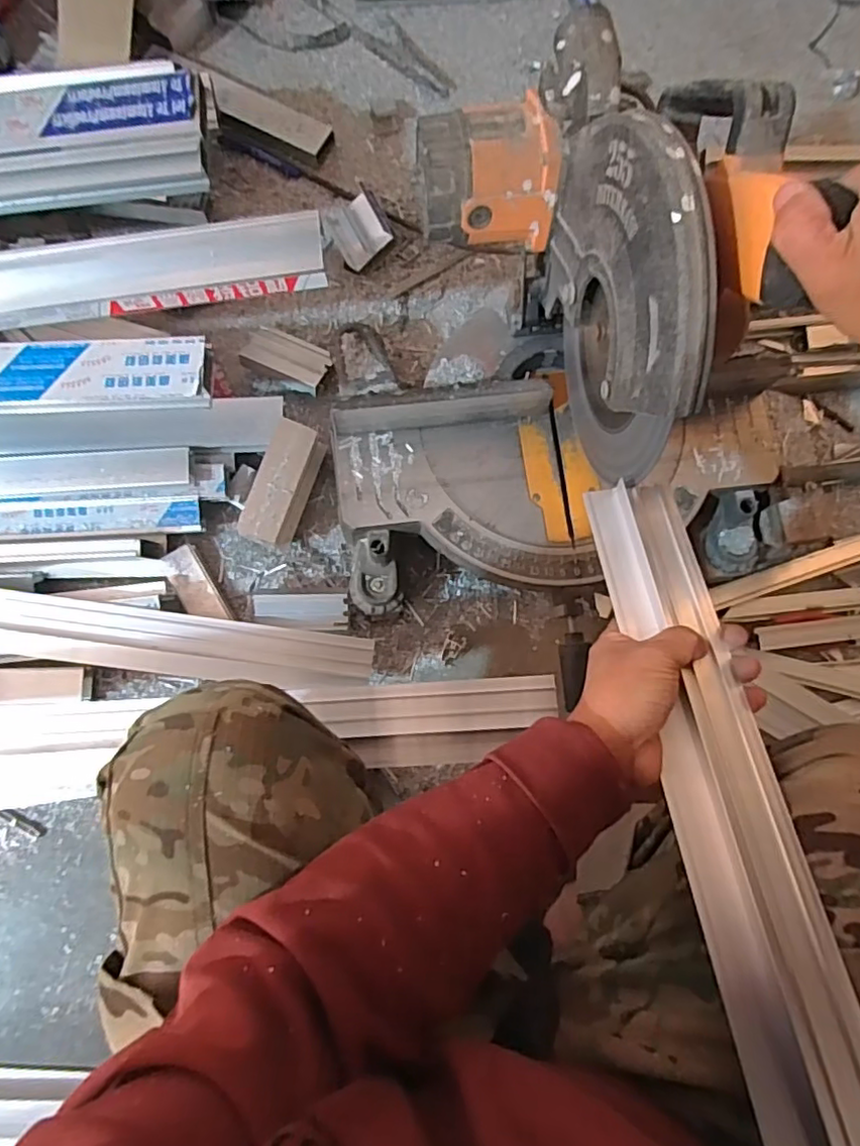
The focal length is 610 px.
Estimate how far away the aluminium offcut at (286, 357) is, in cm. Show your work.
Endpoints: (246, 342), (325, 376)
Real size ≈ 11.3 cm
Size in the image = √((325 - 246)² + (376 - 342)²) = 86 px
Depth = focal length · real size / size in the image = 610 · 11.3 / 86 = 80.2 cm
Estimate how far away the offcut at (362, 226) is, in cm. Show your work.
Endpoints: (333, 205), (369, 266)
Real size ≈ 9.4 cm
Size in the image = √((369 - 333)² + (266 - 205)²) = 71 px
Depth = focal length · real size / size in the image = 610 · 9.4 / 71 = 80.8 cm
